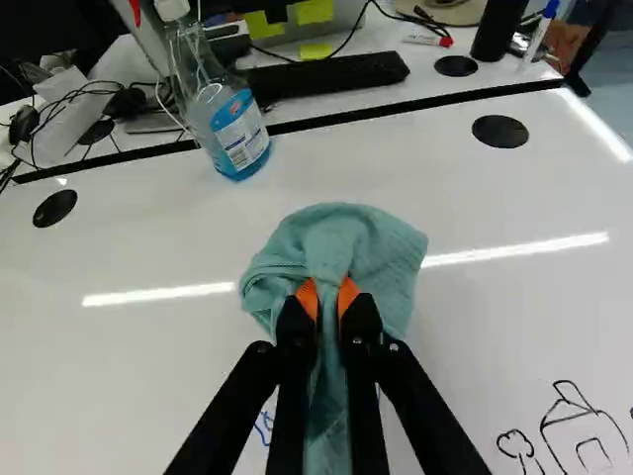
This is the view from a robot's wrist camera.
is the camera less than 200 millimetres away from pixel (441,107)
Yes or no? No.
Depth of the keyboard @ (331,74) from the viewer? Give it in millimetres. ~504 millimetres.
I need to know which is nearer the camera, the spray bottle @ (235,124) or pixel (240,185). The spray bottle @ (235,124).
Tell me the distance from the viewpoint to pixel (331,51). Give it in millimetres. ~588 millimetres.
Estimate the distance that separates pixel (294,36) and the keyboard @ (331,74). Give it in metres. ~0.255 metres.
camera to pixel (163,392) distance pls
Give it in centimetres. ~26.6 centimetres.
